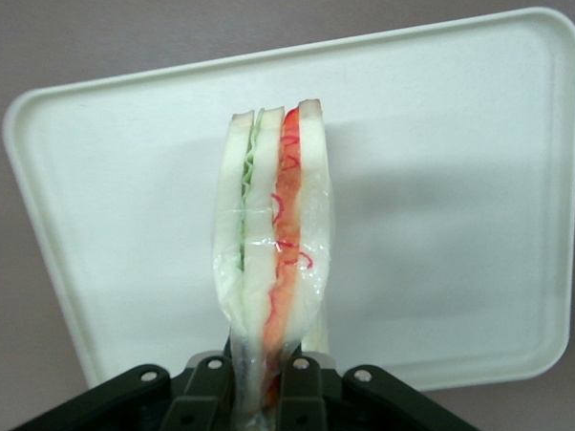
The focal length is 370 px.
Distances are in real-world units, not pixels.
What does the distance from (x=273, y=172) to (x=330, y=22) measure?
0.14m

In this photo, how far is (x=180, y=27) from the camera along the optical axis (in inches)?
9.52

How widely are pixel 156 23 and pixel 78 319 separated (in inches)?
9.11

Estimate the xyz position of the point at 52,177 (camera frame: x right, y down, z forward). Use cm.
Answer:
(-16.9, -2.7, 26.9)

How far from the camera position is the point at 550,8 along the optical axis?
22.8 cm

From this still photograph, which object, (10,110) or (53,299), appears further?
(53,299)

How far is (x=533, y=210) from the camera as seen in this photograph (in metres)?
0.26

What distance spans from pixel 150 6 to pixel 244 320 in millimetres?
216

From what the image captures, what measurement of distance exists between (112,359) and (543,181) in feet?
1.18

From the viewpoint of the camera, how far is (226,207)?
5.90 inches

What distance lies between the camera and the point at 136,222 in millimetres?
275

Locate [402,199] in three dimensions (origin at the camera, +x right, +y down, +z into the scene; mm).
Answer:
(82, -12, 262)

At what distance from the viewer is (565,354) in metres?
0.29

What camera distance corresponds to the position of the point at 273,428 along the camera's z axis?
0.12m

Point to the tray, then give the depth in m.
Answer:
(446, 174), 0.256 m

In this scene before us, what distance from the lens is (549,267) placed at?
0.27 metres

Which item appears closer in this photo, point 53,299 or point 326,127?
point 326,127

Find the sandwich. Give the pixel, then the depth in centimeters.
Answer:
(270, 259), 13.7 centimeters
